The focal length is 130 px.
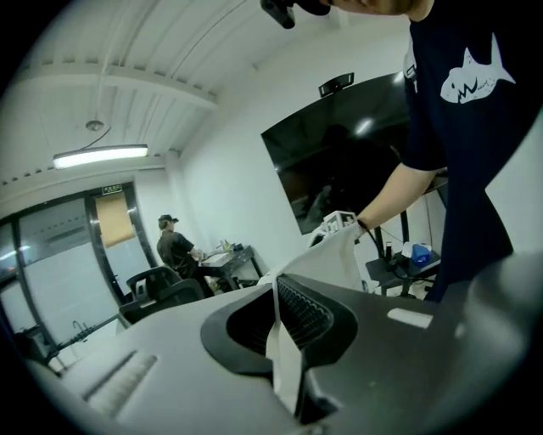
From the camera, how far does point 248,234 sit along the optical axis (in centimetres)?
159.3

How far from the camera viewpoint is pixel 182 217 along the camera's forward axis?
6.442 feet

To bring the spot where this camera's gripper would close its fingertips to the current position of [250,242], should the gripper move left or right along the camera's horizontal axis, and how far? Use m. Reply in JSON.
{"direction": "left", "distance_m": 0.298}

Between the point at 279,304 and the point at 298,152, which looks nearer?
the point at 279,304

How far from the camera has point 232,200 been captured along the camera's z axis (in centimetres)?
158.5

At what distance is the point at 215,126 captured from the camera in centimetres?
147.5

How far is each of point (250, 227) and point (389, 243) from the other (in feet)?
4.46

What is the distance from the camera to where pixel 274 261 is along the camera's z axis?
151.6cm

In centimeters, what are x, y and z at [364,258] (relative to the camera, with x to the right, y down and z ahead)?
(87.0, 43.3, 103.6)

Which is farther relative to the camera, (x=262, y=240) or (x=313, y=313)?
(x=262, y=240)

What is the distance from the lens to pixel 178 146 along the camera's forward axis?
1.92m

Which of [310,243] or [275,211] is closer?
[310,243]

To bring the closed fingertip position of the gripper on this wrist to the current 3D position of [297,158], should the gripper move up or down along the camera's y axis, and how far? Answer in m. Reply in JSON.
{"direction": "up", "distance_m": 0.372}

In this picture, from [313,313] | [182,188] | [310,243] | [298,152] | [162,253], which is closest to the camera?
[313,313]

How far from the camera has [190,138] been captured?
1.77 metres

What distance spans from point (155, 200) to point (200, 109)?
168.2 centimetres

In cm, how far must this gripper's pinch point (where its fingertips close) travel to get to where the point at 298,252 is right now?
131.3

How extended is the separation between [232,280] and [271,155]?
1258mm

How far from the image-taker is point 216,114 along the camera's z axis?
141.8cm

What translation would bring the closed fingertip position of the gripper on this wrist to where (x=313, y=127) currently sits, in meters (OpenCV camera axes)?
(0.215, -0.529, 0.508)

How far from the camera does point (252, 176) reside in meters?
1.38

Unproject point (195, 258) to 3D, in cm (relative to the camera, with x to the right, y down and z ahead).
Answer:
(-97.2, 56.8, 141.3)

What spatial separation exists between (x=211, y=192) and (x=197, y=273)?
1117mm

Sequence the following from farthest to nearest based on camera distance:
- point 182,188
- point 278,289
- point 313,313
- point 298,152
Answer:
point 182,188 > point 298,152 > point 278,289 > point 313,313

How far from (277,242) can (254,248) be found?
0.36m

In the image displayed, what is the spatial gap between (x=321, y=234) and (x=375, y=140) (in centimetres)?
57.7

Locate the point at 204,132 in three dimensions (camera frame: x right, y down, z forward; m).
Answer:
(-1.037, -1.207, 1.600)
